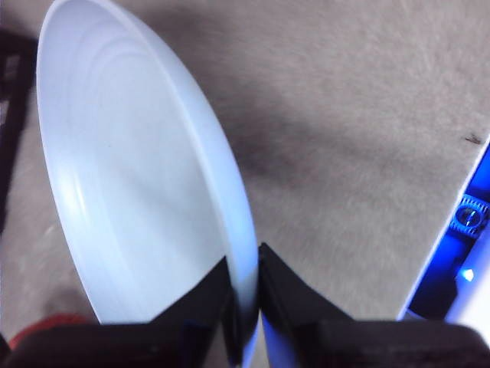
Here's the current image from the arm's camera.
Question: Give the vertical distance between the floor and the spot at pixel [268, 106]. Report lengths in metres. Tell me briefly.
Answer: Measured up from the floor, the spot at pixel [268, 106] is at 0.000 m.

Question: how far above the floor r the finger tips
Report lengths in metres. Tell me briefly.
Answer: The tool tip's height over the floor is 0.119 m.

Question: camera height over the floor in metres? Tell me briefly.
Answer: The camera is 0.233 m above the floor.

